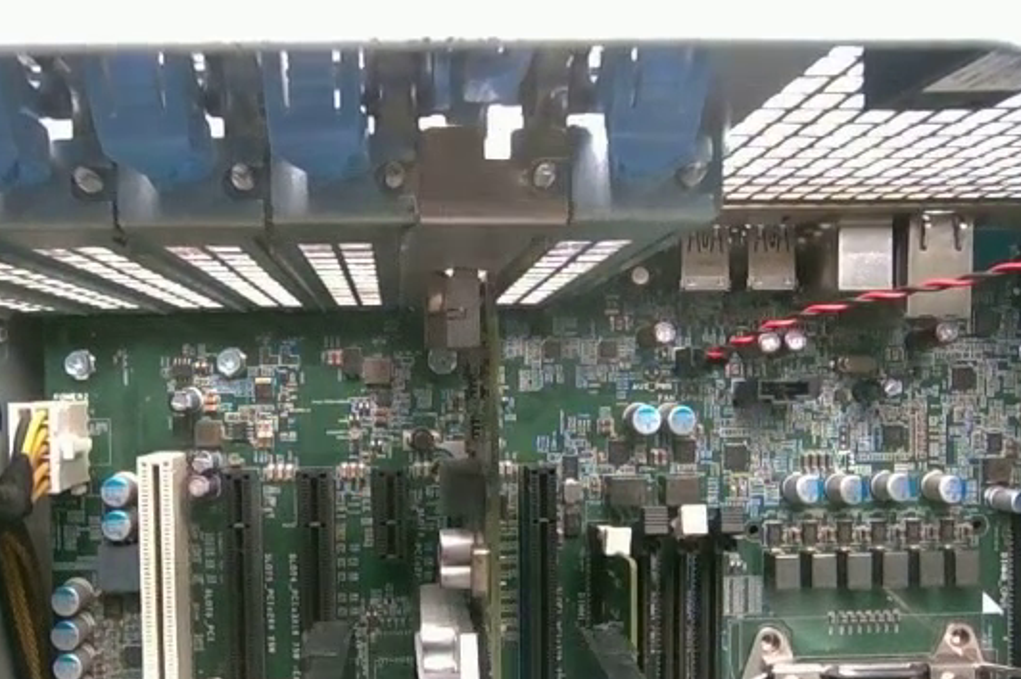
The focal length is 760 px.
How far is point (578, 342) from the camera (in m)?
0.212
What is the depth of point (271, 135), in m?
0.091
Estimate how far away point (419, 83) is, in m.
0.099
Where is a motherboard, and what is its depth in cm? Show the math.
Position in the image: (783, 509)
Edge pixels: (57, 576), (1010, 531)
Apparent size = √((1010 − 57)² + (576 − 531)²) = 954 px
Actual size ≈ 27.3 cm
Depth = focal length × actual size / apparent size = 760 × 27.3 / 954 = 21.7 cm
